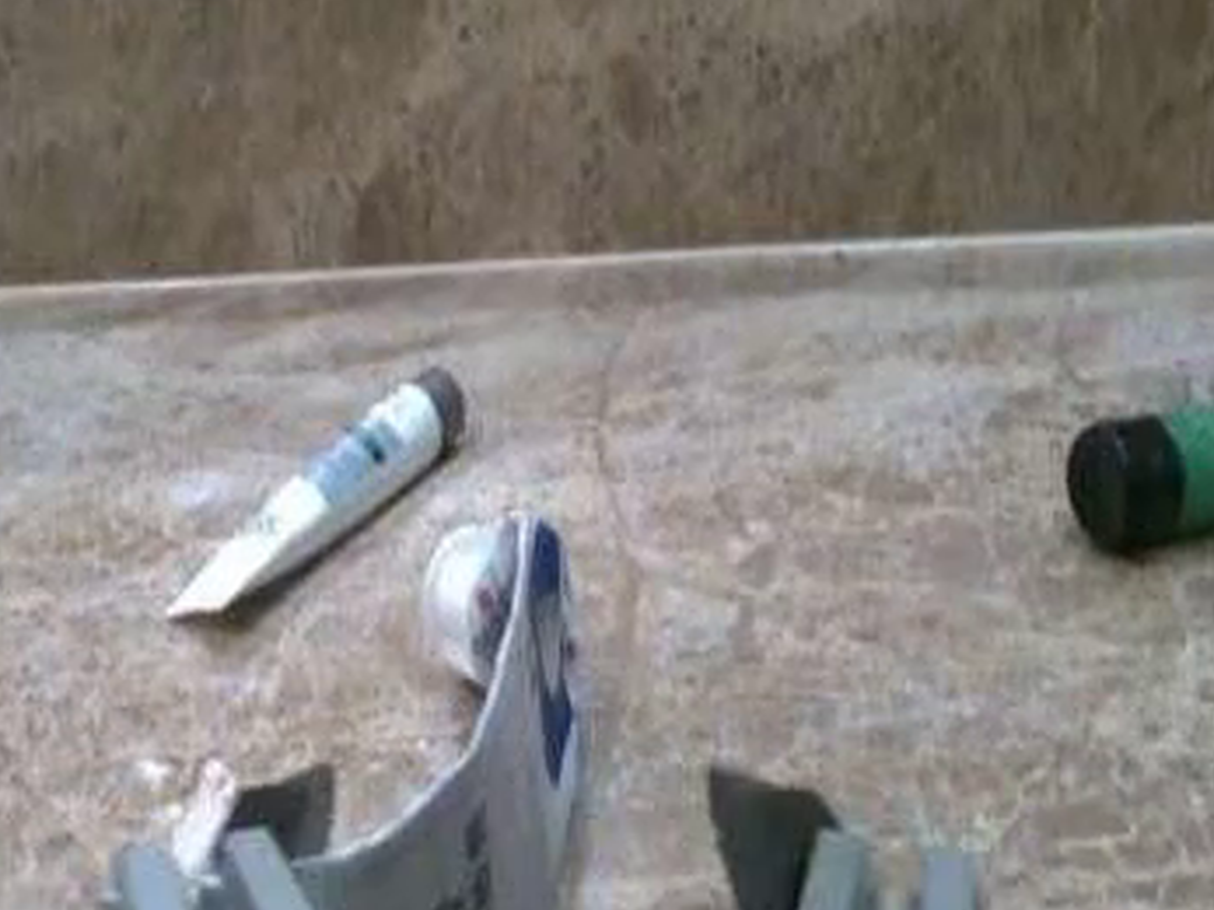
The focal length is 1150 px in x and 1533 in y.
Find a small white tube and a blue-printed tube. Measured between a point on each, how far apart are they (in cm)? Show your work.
Small white tube: pixel (320, 495), depth ≈ 35.1 cm
Blue-printed tube: pixel (523, 659), depth ≈ 22.5 cm
Offset in the image plane ≈ 6.0 cm
Depth offset = 35.1 - 22.5 = 12.6 cm
Straight-line distance = √(offset in the image plane² + depth offset²) = √(6.0² + 12.6²) = 14.0 cm
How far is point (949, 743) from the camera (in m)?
0.26
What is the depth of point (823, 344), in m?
0.43
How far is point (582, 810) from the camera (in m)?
0.25
